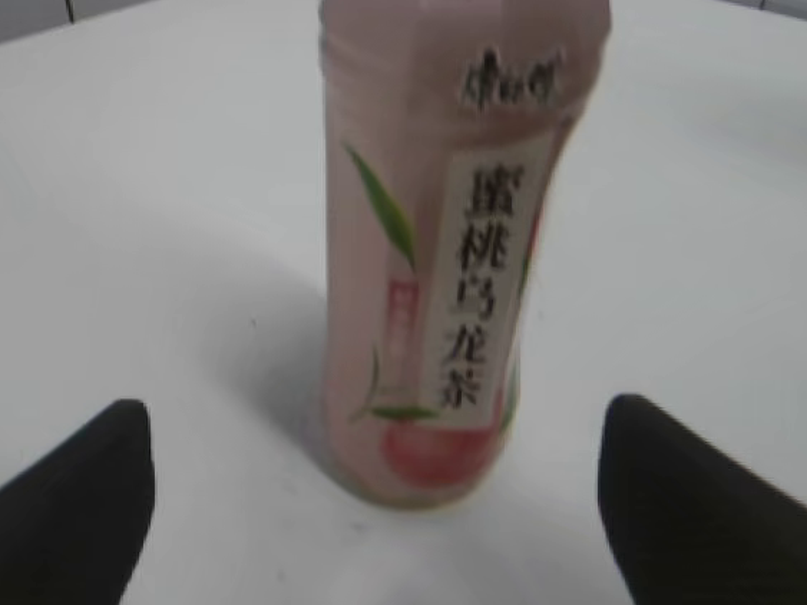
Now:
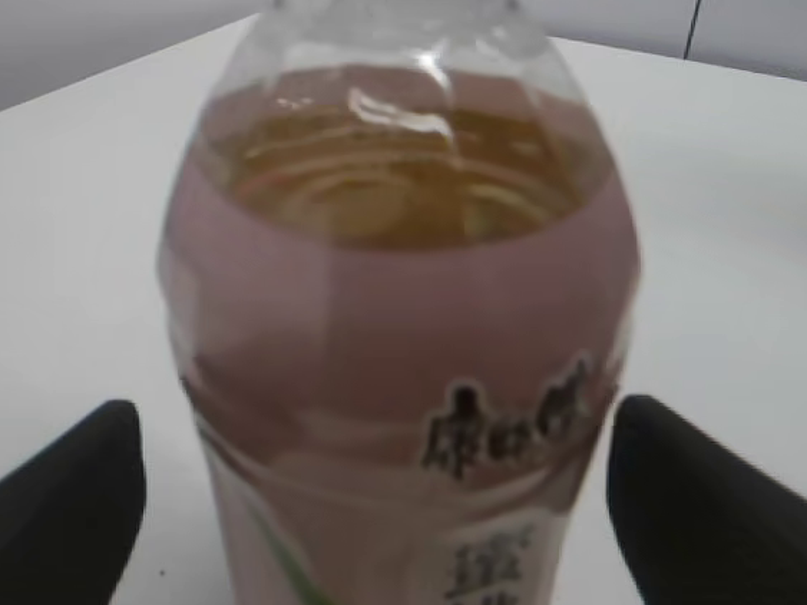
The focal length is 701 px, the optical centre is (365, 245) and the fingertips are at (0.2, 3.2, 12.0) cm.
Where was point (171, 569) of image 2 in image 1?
[261, 320]
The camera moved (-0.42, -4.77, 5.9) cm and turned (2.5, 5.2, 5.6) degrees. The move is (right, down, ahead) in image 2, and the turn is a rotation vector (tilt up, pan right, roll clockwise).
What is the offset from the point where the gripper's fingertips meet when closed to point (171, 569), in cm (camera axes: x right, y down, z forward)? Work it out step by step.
In image 1: (261, 320)
Lens distortion: small
Corrected for the turn = (261, 320) rotated by (-2.5, -5.2, -5.6) degrees = (204, 366)
Parallax in y = 366 - 569 = -203 px
Pixels from centre = 366 - 245 = 121 px
Depth = (focal length * move down - pixels from centre * move ahead) / parallax = (701 * (-4.77) - 121 * 5.9) / (-203) = (-3343.77 - 713.9) / (-203) = -4057.67 / (-203) = 20.0 cm
Right of the camera = (x - centre x) * depth / focal length = (171 - 365) * 20.0 / 701 = -5.5 cm
Down from the camera = (y - centre y) * depth / focal length = (569 - 245) * 20.0 / 701 = 9.2 cm
Offset = (right, down, depth) - fingertips = (-5.5, 9.2, 20.0) - (0.2, 3.2, 12.0) = (-5.7, 6.0, 8.0) cm
Would closing now pinch that exact spot? no
